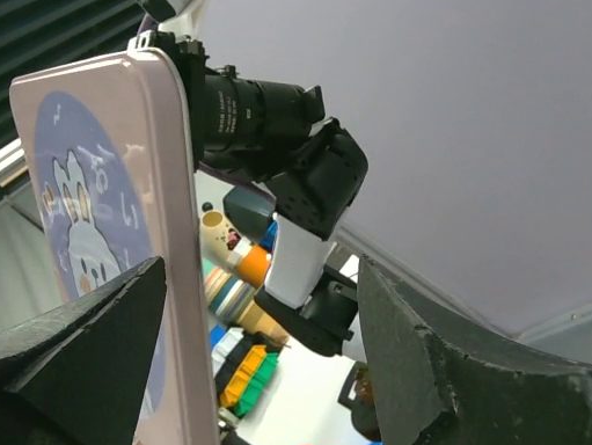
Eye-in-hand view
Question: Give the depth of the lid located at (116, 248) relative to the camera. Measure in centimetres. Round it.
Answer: That's 21 centimetres.

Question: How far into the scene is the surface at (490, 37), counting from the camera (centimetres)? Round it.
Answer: The surface at (490, 37) sits about 56 centimetres away.

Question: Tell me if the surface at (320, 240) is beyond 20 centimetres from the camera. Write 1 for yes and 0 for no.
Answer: 1

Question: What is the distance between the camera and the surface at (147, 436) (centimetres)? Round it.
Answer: Depth: 24 centimetres.

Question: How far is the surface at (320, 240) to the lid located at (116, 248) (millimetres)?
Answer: It comes to 249 millimetres.

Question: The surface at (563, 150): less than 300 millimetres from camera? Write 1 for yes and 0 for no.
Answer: 0

